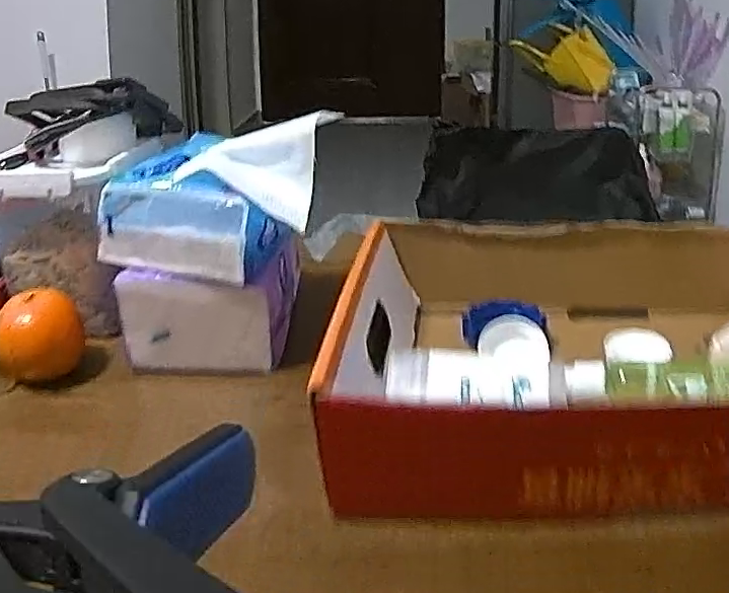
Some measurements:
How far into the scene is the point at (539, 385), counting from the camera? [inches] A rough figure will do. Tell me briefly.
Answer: Close to 13 inches.
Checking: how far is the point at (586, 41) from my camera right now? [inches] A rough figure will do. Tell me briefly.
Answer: Around 97 inches.
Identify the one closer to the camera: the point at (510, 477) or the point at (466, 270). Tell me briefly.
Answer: the point at (510, 477)
